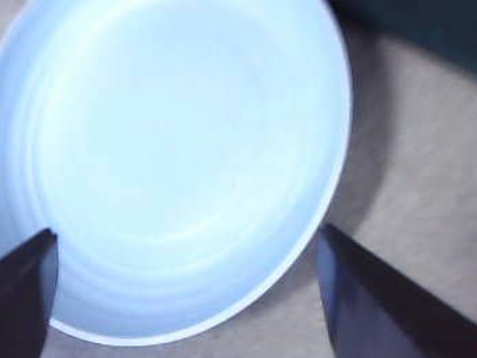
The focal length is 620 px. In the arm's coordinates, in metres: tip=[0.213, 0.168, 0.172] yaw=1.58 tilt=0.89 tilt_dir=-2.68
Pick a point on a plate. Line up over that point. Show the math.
Plate: at (160, 125)
Where the gripper would land: (363, 304)
Gap right in the image ≈ -0.090 m
Gap up in the image ≈ 0.088 m
Image right, in the arm's axes = (cos(yaw), sin(yaw)) = (cos(1.58), sin(1.58)) = (-0.009, 1.000)
Image up, in the arm's axes = (-sin(yaw), cos(yaw)) = (-1.000, -0.009)
Move = gap right × image right + gap up × image up = -0.090 × (-0.009, 1.000) + 0.088 × (-1.000, -0.009) = (-0.087, -0.091) m
Goal = tip + move = (0.213, 0.168) + (-0.087, -0.091) = (0.126, 0.077) m
Length of the move = √((-0.087)² + (-0.091)²) = 0.126 m
Lined up before moving (within 0.02 m)? 0.126 ≥ 0.02, so no
